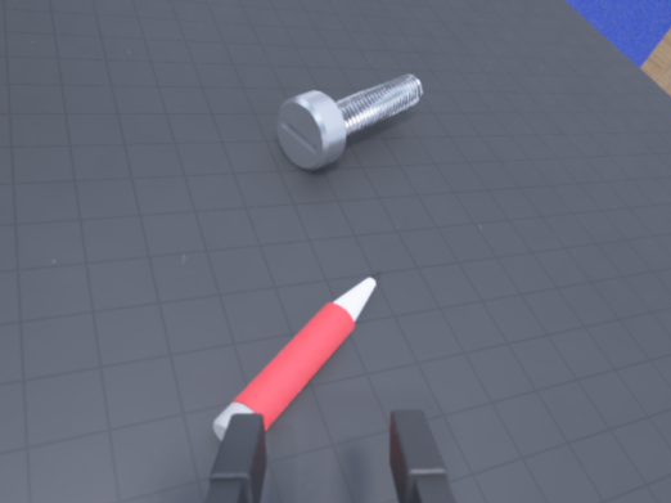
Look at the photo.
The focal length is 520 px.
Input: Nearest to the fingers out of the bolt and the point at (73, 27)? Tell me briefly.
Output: closer: the bolt
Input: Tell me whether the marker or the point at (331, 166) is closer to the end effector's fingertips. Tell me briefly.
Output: My pick is the marker.
